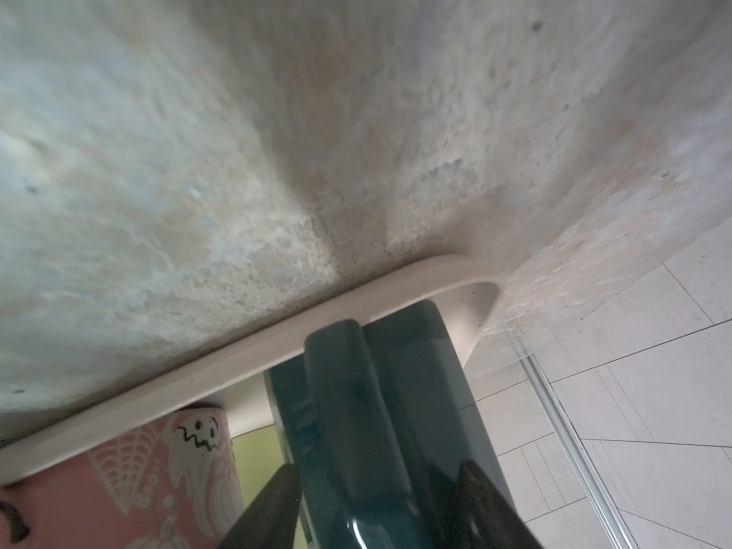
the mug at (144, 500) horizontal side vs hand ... left
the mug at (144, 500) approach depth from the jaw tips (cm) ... 1.0
